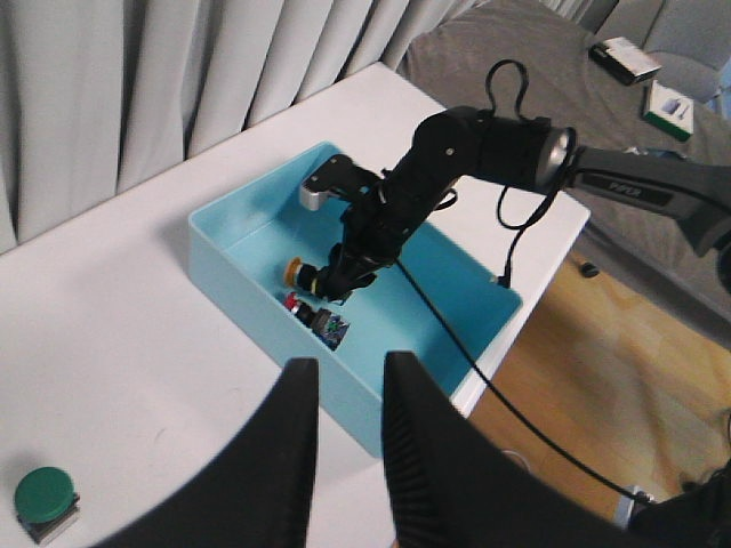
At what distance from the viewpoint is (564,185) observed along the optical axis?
1.459ft

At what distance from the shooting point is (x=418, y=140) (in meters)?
0.484

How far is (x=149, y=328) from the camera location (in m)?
0.592

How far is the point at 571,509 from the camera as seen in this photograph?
69mm

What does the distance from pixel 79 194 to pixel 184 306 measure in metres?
0.167

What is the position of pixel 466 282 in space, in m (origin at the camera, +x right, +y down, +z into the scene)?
(0.124, 0.041, 0.688)

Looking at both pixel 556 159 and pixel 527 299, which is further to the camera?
pixel 527 299

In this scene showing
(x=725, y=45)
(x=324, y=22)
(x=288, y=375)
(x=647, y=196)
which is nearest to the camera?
(x=288, y=375)

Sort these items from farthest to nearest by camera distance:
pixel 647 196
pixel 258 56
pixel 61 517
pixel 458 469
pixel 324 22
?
1. pixel 324 22
2. pixel 258 56
3. pixel 61 517
4. pixel 647 196
5. pixel 458 469

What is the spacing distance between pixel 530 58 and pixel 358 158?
25.09 inches

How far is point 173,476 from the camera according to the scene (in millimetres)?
518

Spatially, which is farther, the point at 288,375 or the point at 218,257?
the point at 218,257

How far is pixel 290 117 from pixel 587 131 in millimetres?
642

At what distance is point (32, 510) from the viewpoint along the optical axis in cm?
40.4

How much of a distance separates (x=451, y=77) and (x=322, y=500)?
0.854 meters

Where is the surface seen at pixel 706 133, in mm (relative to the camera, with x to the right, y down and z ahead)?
(823, -281, 1365)

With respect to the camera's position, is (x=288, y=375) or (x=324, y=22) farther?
(x=324, y=22)

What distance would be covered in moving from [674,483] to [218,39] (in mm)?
1750

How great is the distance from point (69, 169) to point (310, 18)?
35.5 cm

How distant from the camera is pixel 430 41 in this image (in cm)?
117.9

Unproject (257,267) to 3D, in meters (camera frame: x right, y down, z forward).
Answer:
(-0.130, 0.022, 0.670)

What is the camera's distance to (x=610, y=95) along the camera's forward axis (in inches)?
50.91

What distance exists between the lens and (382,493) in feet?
1.875
